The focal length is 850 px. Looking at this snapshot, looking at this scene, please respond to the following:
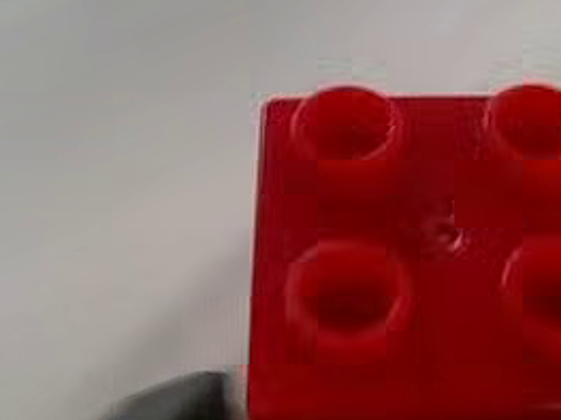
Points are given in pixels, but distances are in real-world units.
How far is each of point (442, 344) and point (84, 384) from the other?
5.3 centimetres

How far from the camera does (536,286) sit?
0.074 m

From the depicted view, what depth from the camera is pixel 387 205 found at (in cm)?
8.0

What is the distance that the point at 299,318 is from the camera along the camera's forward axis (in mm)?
70

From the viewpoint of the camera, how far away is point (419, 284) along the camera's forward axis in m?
0.074

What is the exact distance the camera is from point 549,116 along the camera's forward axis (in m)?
0.084

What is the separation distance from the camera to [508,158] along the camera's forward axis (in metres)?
0.079

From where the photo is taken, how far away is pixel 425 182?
8.1 cm

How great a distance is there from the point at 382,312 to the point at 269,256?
1.2 centimetres

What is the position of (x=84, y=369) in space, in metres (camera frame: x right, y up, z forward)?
(-0.025, -0.020, 0.107)

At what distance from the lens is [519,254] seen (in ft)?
0.235

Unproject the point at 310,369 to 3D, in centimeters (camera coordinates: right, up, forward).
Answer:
(0.2, -1.3, 7.0)

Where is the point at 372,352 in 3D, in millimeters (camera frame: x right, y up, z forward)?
(8, -12, 69)

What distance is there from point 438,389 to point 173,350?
1.87 inches

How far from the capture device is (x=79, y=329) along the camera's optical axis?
113mm

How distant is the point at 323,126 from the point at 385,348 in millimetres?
25
